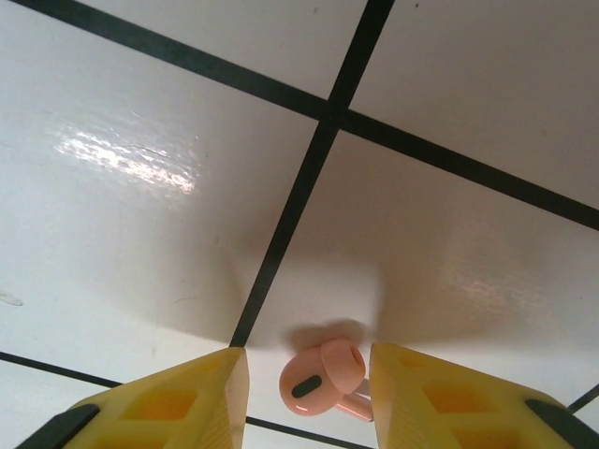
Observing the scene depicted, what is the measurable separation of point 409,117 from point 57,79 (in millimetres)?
64

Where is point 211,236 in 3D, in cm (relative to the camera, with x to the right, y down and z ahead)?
(-2.0, 0.2, 8.3)

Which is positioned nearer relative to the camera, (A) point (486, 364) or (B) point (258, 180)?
(B) point (258, 180)

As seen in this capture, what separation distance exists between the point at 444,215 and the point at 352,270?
2.4 centimetres

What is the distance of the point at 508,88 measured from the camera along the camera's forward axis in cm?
6.4

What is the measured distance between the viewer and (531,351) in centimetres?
9.7

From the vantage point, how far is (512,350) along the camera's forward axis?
3.84 inches

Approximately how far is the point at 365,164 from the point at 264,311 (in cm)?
4.6

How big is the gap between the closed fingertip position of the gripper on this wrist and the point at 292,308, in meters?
0.015

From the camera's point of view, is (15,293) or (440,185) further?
(15,293)

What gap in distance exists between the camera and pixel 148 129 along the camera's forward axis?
0.232ft

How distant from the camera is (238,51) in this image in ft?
0.206

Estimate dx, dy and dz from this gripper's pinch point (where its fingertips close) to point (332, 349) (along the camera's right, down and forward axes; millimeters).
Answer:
(6, -3, 1)

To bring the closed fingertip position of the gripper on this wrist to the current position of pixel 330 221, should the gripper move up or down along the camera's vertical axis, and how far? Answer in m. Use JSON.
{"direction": "up", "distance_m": 0.036}

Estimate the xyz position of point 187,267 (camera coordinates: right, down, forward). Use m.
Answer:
(-0.027, 0.009, 0.088)

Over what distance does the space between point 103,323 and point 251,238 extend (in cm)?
5.2

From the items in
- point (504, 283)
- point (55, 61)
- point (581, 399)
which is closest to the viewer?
point (55, 61)

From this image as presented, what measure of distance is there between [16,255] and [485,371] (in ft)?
0.413

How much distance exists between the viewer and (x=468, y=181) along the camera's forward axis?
0.239ft

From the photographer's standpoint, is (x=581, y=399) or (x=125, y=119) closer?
(x=125, y=119)

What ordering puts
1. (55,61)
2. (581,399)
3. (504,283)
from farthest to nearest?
(581,399)
(504,283)
(55,61)

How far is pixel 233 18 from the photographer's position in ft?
0.197

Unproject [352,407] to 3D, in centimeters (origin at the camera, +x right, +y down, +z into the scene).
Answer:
(1.5, 5.0, 10.2)

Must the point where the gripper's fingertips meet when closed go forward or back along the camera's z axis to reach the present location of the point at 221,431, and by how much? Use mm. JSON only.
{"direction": "back", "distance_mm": 26}

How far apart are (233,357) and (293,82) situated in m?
0.059

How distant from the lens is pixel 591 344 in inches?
3.75

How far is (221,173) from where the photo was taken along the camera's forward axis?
0.075m
